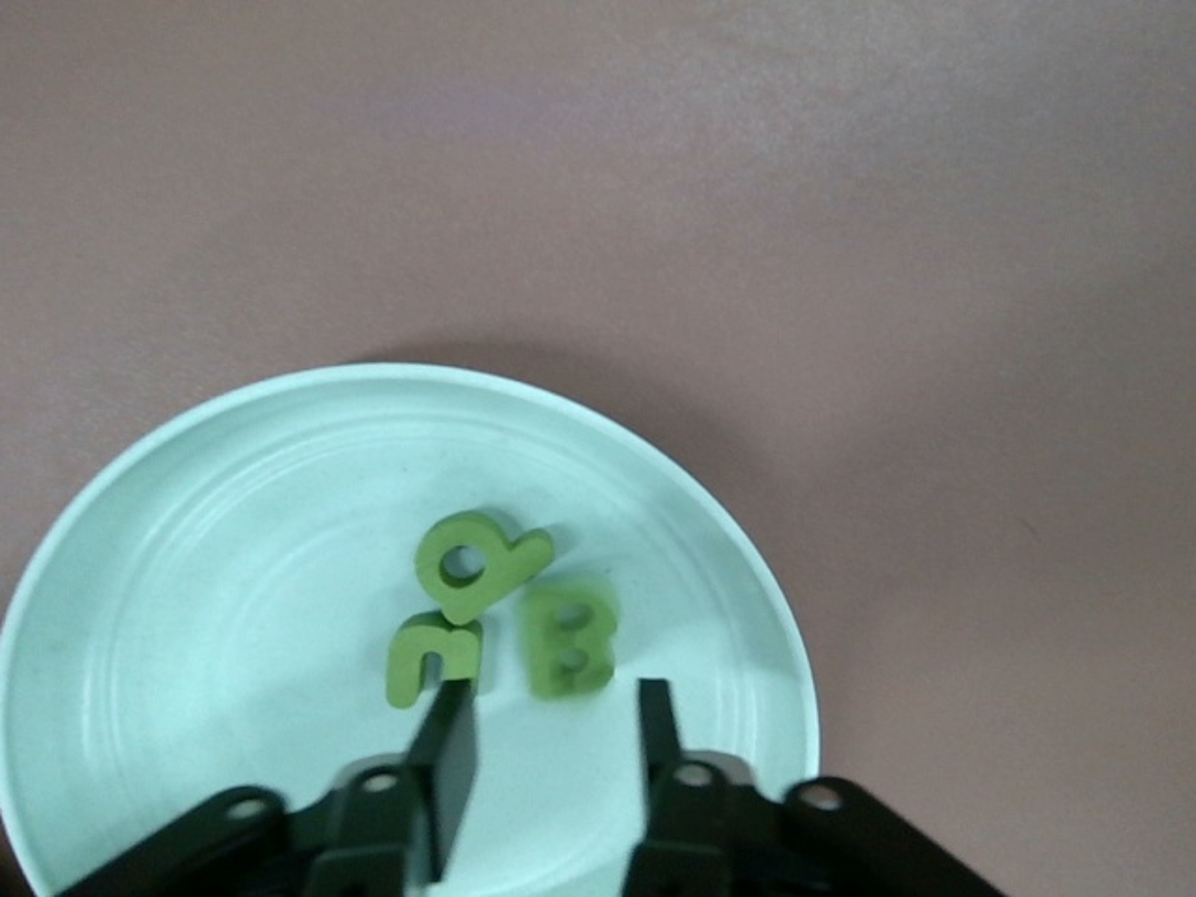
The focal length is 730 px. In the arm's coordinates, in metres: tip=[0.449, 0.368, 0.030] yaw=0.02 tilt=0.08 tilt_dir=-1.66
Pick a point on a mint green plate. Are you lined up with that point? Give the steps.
Mint green plate: pixel (187, 561)
Going straight down, the gripper lands at: (558, 677)
Gap right in the image ≈ -0.094 m
Gap up in the image ≈ 0.029 m
Image right, in the arm's axes = (cos(yaw), sin(yaw)) = (cos(0.02), sin(0.02)) = (1.000, 0.020)
Image up, in the arm's axes = (-sin(yaw), cos(yaw)) = (-0.020, 1.000)
Move = gap right · image right + gap up · image up = -0.094 · (1.000, 0.020) + 0.029 · (-0.020, 1.000) = (-0.095, 0.027) m
New position = tip + move = (0.449, 0.368) + (-0.095, 0.027) = (0.354, 0.395) m
Distance to move = √((-0.095)² + 0.027²) = 0.099 m
Lined up (within 0.02 m)? 0.099 ≥ 0.02, so no
